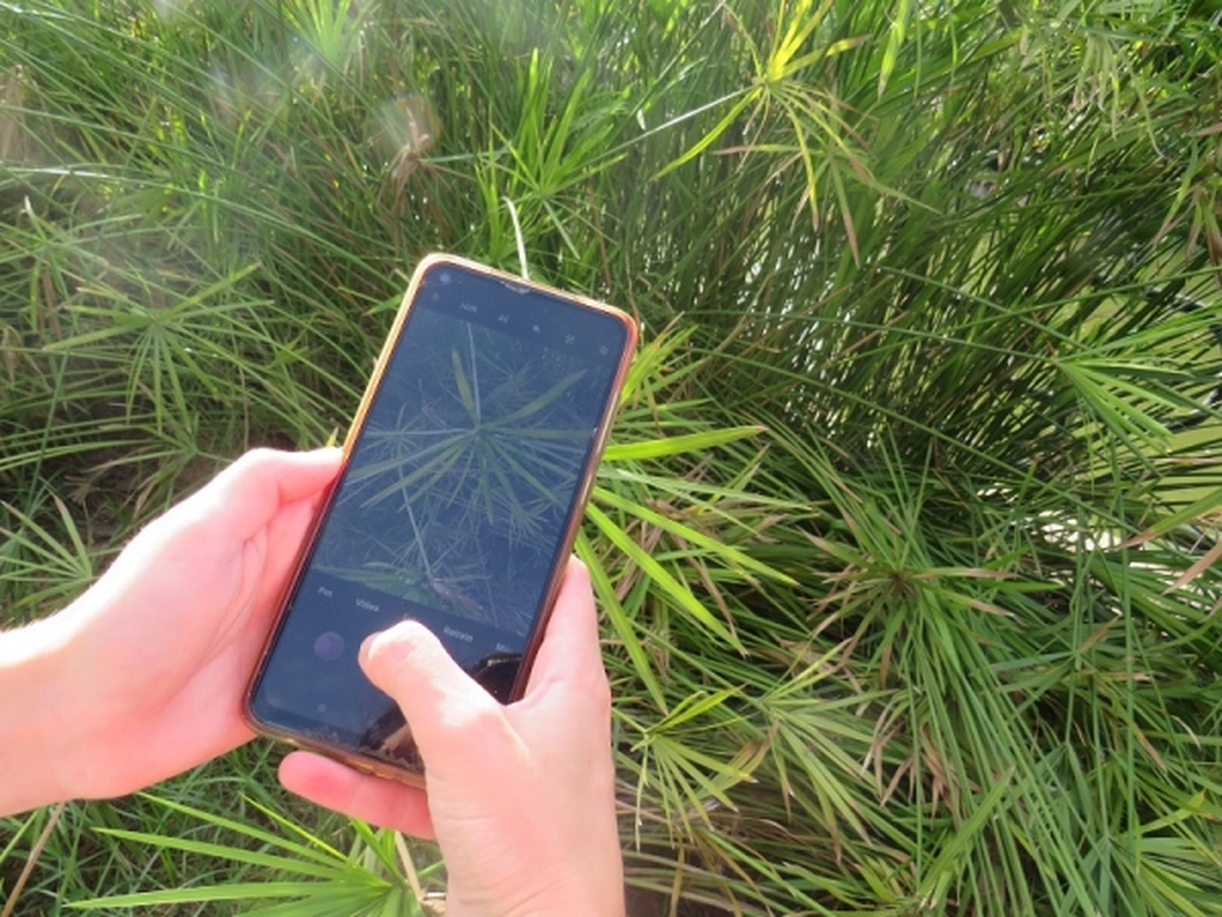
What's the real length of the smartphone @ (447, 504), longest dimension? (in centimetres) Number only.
16.0
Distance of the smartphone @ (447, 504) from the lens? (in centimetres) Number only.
44.0
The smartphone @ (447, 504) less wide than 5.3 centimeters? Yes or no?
no
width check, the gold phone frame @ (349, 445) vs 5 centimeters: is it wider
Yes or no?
yes
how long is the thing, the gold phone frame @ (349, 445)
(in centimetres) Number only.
15.3
